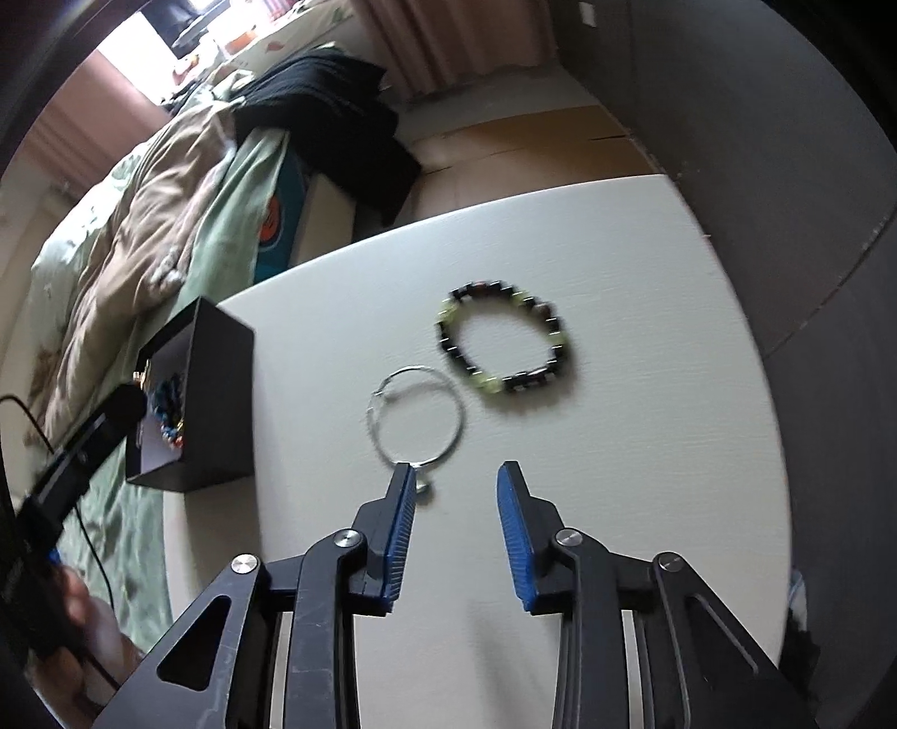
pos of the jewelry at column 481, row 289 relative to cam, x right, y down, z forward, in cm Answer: [1.4, -5.1, 17.9]
